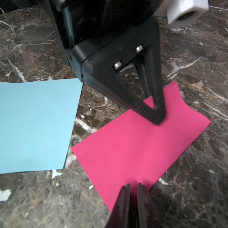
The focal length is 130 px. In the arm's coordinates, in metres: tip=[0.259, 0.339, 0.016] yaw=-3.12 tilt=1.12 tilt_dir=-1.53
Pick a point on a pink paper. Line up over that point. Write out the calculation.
Pink paper: pixel (129, 153)
Where the gripper would land: (133, 192)
Error right in the picture ~ -0.003 m
Error up in the picture ~ 0.026 m
Picture right, in the arm's axes = (cos(yaw), sin(yaw)) = (cos(-3.12), sin(-3.12)) = (-1.000, -0.022)
Picture up, in the arm's axes = (-sin(yaw), cos(yaw)) = (0.022, -1.000)
Move = error right * picture right + error up * picture up = -0.003 * (-1.000, -0.022) + 0.026 * (0.022, -1.000) = (0.004, -0.026) m
New position = tip + move = (0.259, 0.339) + (0.004, -0.026) = (0.263, 0.313) m
Distance to move = sqrt(0.004**2 + (-0.026)**2) = 0.026 m
Lined up to begin with (within 0.02 m)? 0.026 >= 0.02, so no
